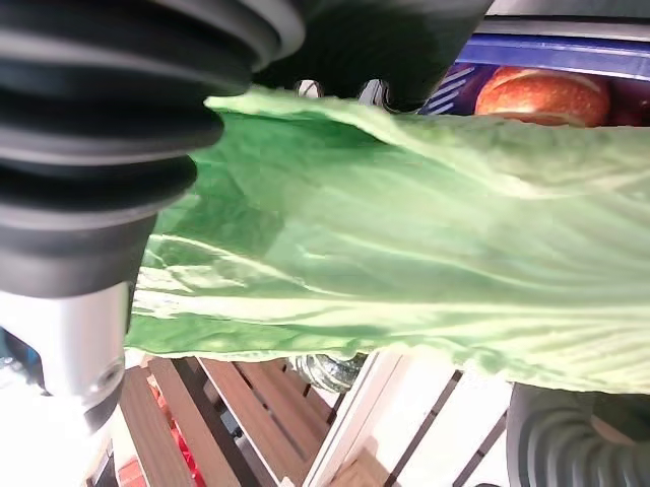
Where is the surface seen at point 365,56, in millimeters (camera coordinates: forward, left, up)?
(71, -12, 44)

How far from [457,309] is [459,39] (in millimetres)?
66

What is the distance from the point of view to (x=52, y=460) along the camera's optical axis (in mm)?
93

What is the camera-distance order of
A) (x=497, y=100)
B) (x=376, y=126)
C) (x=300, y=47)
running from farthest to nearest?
(x=497, y=100) → (x=376, y=126) → (x=300, y=47)

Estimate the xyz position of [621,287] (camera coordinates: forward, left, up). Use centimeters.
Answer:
(8.3, -8.1, -0.8)

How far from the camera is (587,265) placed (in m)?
0.084

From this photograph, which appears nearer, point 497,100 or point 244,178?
point 244,178

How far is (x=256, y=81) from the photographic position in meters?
0.078

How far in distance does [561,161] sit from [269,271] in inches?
3.09

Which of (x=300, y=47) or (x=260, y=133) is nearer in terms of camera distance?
(x=300, y=47)

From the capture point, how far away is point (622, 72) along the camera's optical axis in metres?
0.228

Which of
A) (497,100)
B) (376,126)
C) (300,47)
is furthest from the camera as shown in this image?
(497,100)

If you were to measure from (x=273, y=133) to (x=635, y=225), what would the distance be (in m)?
0.092

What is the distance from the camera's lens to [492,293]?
0.295 feet

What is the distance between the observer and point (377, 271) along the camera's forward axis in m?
0.093

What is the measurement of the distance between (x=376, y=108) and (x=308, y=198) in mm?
29

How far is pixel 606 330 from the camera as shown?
3.49 inches

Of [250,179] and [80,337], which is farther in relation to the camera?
[250,179]

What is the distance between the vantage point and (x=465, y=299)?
0.300ft

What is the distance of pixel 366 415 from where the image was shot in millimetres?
533

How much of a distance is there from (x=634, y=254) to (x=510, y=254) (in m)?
0.027

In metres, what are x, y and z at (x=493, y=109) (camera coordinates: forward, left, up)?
(0.359, -0.204, 0.165)
